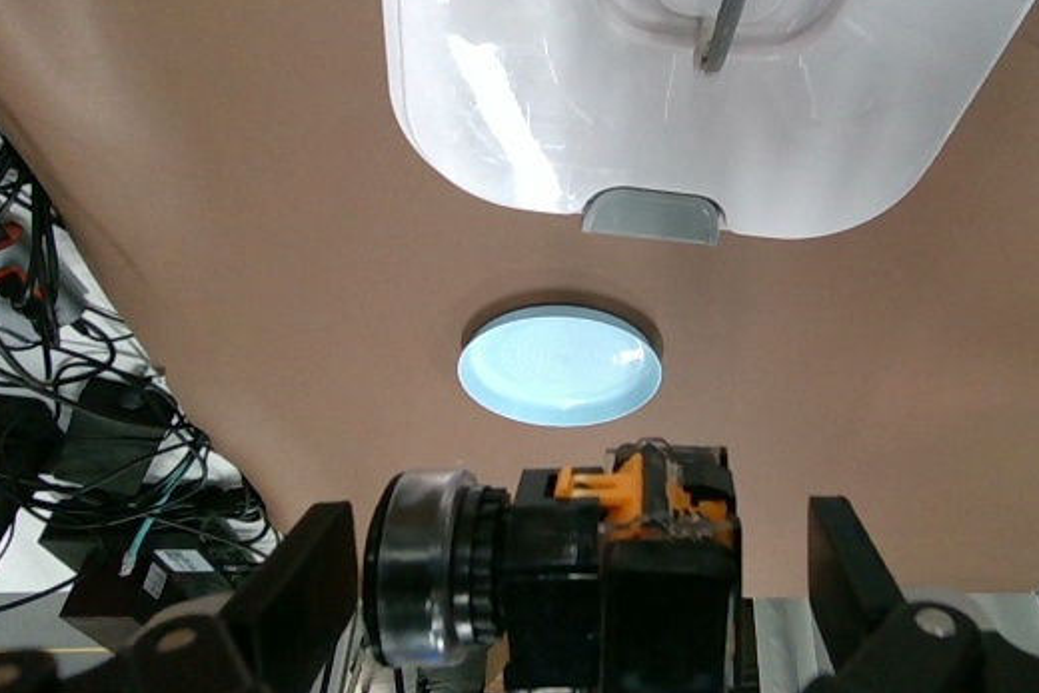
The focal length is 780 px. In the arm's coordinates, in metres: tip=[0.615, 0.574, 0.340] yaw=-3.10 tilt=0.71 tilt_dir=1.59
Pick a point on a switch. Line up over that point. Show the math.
Switch: at (610, 548)
Where the gripper would land: (582, 514)
Offset right in the image ≈ 0.006 m
Offset up in the image ≈ 0.022 m (measured parallel to the ground, though from here the point appears below the landing spot)
Image right, in the arm's axes = (cos(yaw), sin(yaw)) = (cos(-3.10), sin(-3.10)) = (-0.999, -0.042)
Image up, in the arm's axes = (-sin(yaw), cos(yaw)) = (0.042, -0.999)
Move = offset right × image right + offset up × image up = 0.006 × (-0.999, -0.042) + 0.022 × (0.042, -0.999) = (-0.005, -0.022) m
New position = tip + move = (0.615, 0.574) + (-0.005, -0.022) = (0.610, 0.552) m
Length of the move = √((-0.005)² + (-0.022)²) = 0.023 m
Lined up already (within 0.02 m)? 0.023 ≥ 0.02, so no
